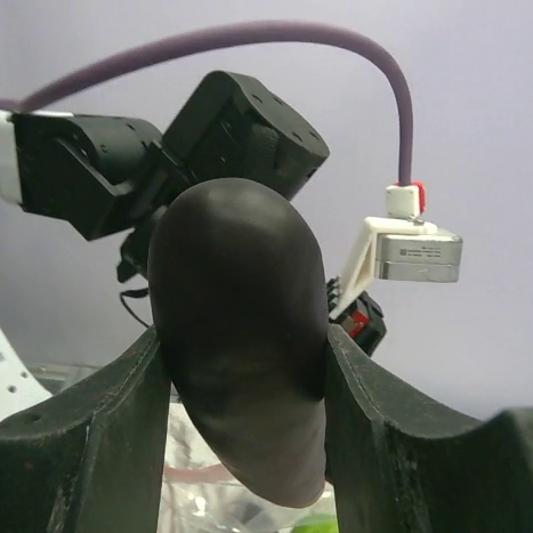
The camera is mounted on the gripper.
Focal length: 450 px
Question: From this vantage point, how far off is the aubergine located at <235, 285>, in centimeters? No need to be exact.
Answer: Measured from the camera, the aubergine located at <235, 285> is 10 cm away.

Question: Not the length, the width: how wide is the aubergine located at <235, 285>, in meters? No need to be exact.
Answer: To grasp the aubergine located at <235, 285>, the gripper must open about 0.04 m.

